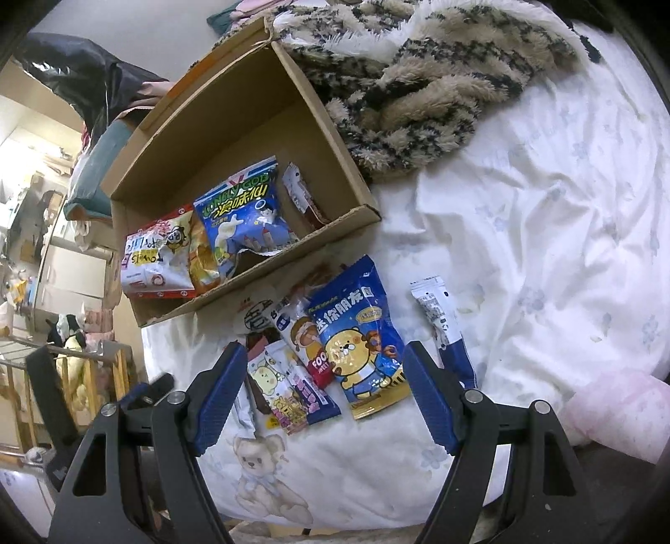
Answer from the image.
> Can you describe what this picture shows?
A two-fingered gripper with blue pads reaches over colourful snack packets lying on a white patterned sheet, next to a cardboard box with more packets inside and a fluffy black, white and beige blanket.
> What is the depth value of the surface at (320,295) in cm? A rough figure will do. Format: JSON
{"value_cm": 22}
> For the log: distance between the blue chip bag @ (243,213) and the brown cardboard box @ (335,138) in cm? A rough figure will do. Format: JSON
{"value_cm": 12}
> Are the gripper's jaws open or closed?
They are open.
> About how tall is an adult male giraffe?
An adult male giraffe is about 5 to 5.5 metres tall.
